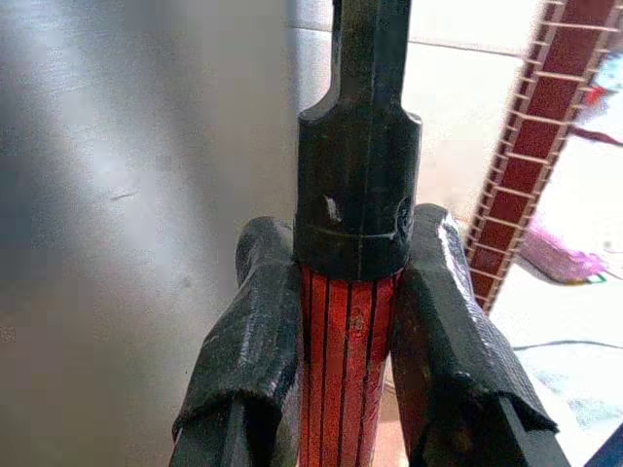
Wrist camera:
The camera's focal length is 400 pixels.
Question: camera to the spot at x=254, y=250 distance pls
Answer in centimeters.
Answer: 8.7

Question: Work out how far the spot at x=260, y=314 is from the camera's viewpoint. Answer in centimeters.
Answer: 6.5

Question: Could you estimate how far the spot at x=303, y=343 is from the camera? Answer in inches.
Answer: 3.0

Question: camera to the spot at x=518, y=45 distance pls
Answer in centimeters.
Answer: 44.2

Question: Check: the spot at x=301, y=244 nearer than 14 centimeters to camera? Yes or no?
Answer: Yes

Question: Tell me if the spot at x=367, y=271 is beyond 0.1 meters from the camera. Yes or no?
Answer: No

